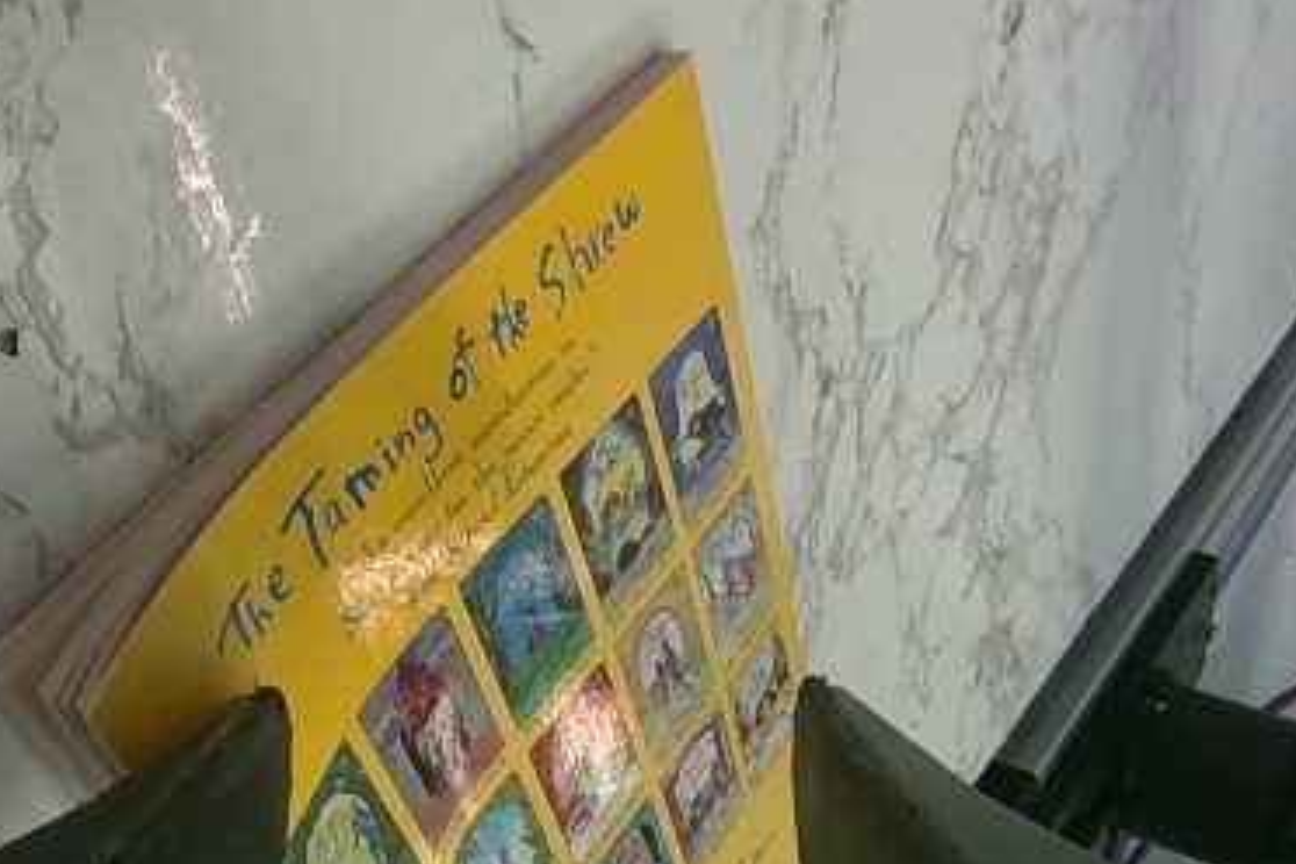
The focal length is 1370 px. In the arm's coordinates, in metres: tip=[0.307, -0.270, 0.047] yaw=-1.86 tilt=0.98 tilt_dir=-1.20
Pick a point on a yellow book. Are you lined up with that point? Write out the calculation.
Yellow book: pixel (482, 538)
Where the gripper would land if lowered straight down: (353, 651)
Gap right in the image: about 0.026 m
Gap up in the image: about 0.007 m
Image right, in the arm's axes = (cos(yaw), sin(yaw)) = (cos(-1.86), sin(-1.86)) = (-0.285, -0.958)
Image up, in the arm's axes = (-sin(yaw), cos(yaw)) = (0.958, -0.285)
Move = gap right * image right + gap up * image up = 0.026 * (-0.285, -0.958) + 0.007 * (0.958, -0.285) = (-0.001, -0.027) m
Goal = tip + move = (0.307, -0.270) + (-0.001, -0.027) = (0.306, -0.297) m
Length of the move = sqrt((-0.001)^2 + (-0.027)^2) = 0.027 m
Lined up (within 0.02 m)? 0.027 >= 0.02, so no
